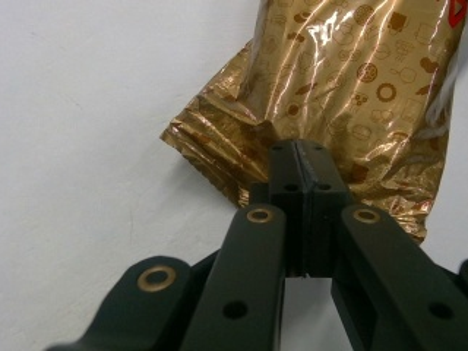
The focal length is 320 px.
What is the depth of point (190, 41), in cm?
14.6
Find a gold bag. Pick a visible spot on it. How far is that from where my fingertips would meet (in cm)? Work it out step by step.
Where the fingertips would meet: at (301, 181), depth ≈ 11.2 cm
Gold bag: at (338, 81), depth ≈ 9.8 cm
Ahead = object depth - fingertip depth = 9.8 - 11.2 = -1.4 cm
Right of the fingertips ≈ 1.0 cm
Down from the fingertips ≈ -3.1 cm
Straight-line distance = √(ahead² + right² + down²) = √((-1.4)² + 1.0² + (-3.1)²) = 3.5 cm
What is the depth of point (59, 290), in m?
0.095
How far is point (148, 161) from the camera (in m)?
0.116
